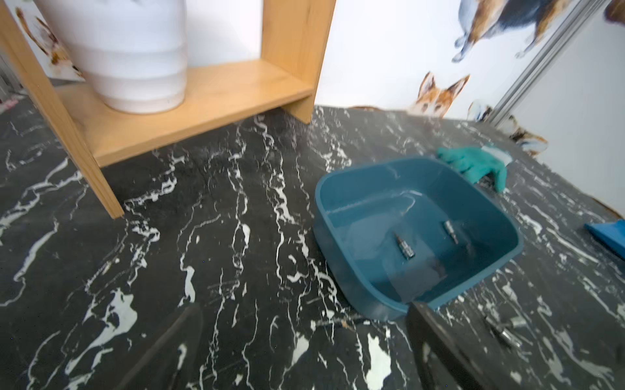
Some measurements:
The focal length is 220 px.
Compare point (281, 303) with point (334, 113): which one is closer to the camera? Point (281, 303)
Between point (206, 340) and point (477, 38), what's the distance? 78.6 centimetres
How far is point (139, 351) from where the picture was taken? 6.2 centimetres
Compare the depth of point (544, 83) and point (206, 340). Which is farther? Point (544, 83)
Give the 3D distance separating point (544, 83) and point (334, 113). 62.2 centimetres
At what distance from the camera does point (477, 38) appear? 54.3 centimetres
Guess how far point (507, 149) is from the lens. 59.1 centimetres
